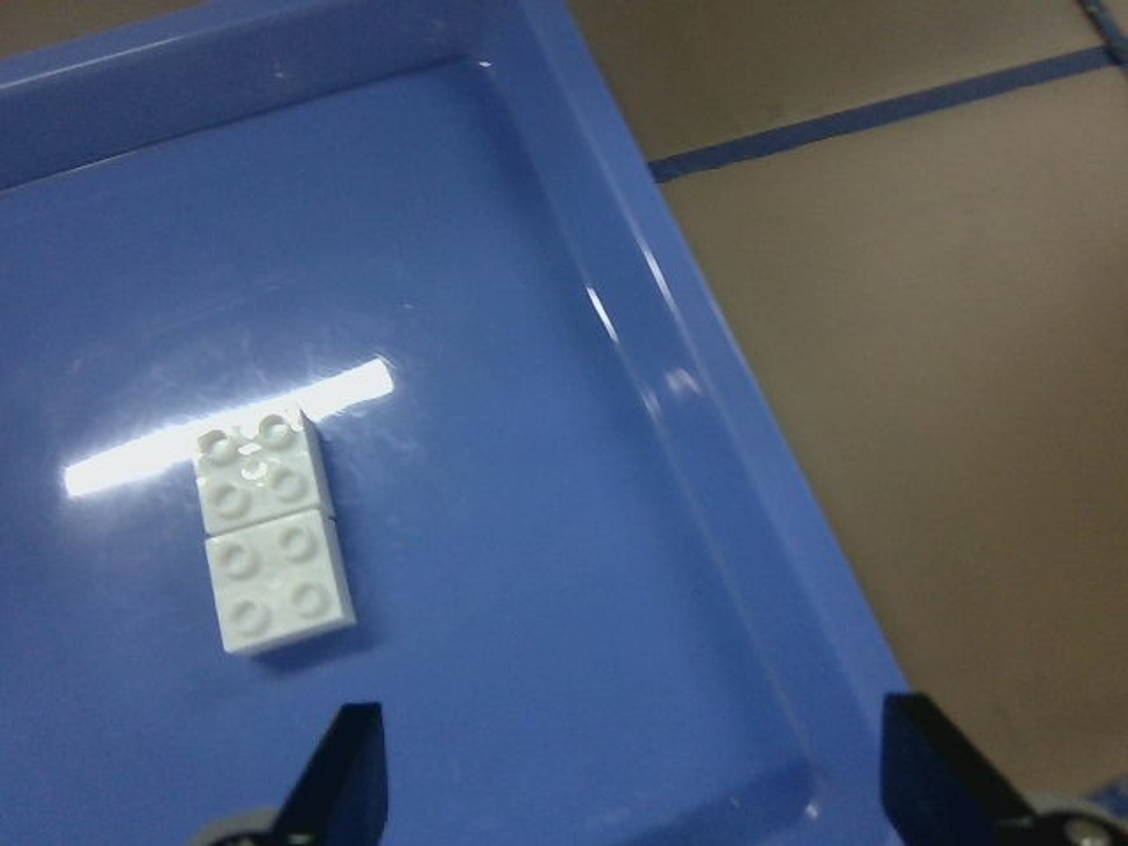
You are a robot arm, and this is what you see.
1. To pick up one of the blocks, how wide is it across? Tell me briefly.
Around 34 mm, I'd say.
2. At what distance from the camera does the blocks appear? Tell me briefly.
It's roughly 227 mm from the lens.
